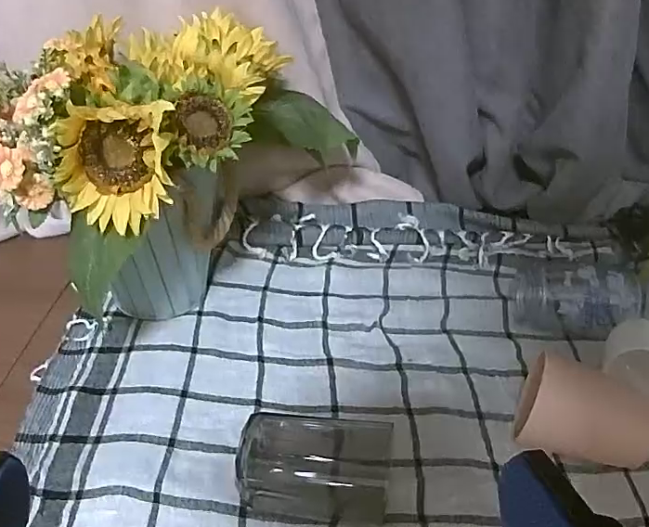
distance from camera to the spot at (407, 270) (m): 0.600
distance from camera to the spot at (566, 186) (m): 0.573
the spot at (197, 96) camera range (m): 0.383
